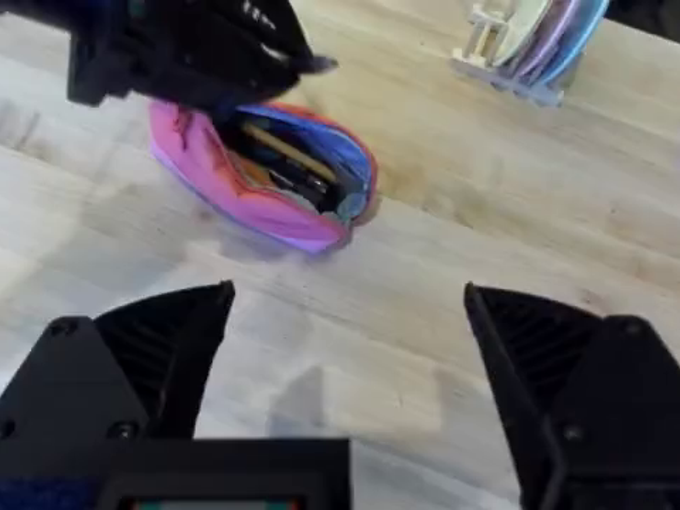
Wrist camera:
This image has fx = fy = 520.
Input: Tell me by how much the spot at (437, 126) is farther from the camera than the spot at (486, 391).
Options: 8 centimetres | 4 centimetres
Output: 8 centimetres
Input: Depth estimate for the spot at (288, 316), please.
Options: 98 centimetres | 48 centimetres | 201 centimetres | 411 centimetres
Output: 48 centimetres
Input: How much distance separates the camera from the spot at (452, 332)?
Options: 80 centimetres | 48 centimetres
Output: 48 centimetres
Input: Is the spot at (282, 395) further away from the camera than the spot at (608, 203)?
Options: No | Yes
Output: No
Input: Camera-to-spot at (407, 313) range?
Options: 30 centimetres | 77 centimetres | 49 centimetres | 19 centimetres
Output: 49 centimetres
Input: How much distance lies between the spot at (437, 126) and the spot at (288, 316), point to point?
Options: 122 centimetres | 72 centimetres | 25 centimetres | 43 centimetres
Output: 25 centimetres
